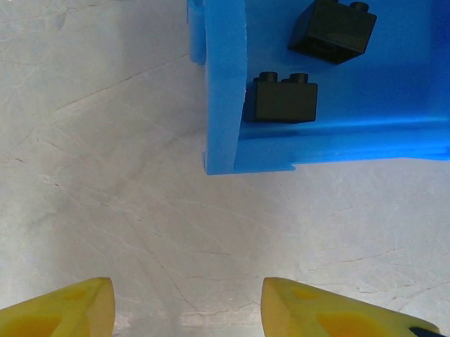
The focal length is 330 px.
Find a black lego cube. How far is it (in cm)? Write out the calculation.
Position in the image: (334, 30)
Opposite edges: (299, 17), (368, 39)
Apparent size = sqrt((368 - 299)^2 + (39 - 17)^2) = 72 px
True size: about 3.8 cm
Depth = focal length * true size / apparent size = 330 * 3.8 / 72 = 17.4 cm
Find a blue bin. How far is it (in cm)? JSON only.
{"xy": [390, 103], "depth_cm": 19.8}
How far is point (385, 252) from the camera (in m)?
0.21
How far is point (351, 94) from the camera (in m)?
0.20
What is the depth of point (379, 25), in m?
0.20
